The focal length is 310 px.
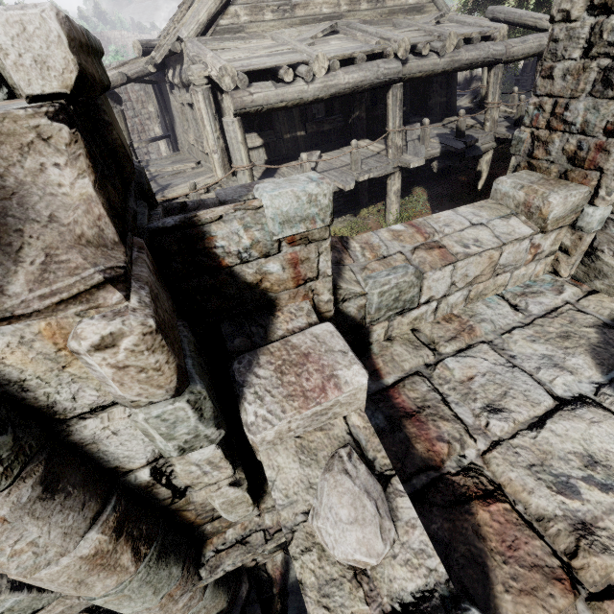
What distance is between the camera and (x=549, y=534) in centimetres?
216

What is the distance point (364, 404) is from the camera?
6.49 feet

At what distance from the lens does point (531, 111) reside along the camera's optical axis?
3809mm

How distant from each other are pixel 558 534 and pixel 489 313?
233 centimetres

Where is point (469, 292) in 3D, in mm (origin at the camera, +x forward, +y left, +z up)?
(3818, -2023, 185)

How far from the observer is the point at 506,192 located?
3893 millimetres

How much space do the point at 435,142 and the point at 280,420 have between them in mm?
11075

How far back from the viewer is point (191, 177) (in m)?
9.67

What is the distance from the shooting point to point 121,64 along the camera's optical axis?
1148cm

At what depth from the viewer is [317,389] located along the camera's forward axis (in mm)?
1798

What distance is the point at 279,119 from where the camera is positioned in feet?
29.9

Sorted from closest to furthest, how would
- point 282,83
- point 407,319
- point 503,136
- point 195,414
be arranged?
point 195,414 < point 407,319 < point 282,83 < point 503,136

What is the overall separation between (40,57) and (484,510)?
357 cm

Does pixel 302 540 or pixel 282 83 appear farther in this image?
pixel 282 83

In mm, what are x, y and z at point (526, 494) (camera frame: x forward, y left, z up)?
(2350, -1678, -1435)

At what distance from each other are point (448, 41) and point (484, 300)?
326 inches

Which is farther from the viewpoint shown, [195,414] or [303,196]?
[303,196]

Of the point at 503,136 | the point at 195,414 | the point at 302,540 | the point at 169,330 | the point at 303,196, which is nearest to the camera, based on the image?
the point at 169,330

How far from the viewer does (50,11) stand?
1085mm

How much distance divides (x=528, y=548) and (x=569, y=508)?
0.46 metres

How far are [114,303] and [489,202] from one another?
448 cm

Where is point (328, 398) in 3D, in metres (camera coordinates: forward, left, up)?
(1.78, -0.13, -0.53)
